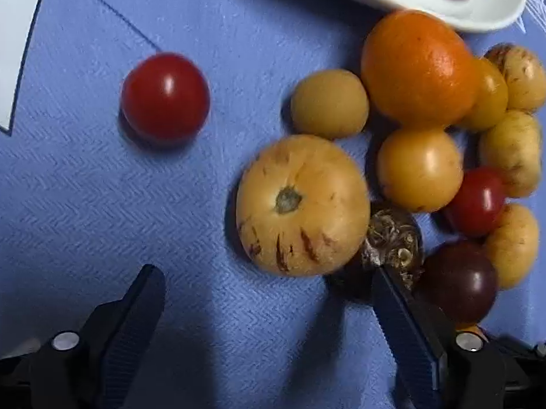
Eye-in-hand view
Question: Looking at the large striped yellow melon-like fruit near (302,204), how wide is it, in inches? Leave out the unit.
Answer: 1.7

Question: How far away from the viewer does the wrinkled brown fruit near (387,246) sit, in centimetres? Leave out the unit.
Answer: 12.7

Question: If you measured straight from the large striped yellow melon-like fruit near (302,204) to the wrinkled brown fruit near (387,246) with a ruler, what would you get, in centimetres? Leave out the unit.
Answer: 4.2

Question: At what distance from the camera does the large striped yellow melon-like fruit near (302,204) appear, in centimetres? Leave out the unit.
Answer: 11.0

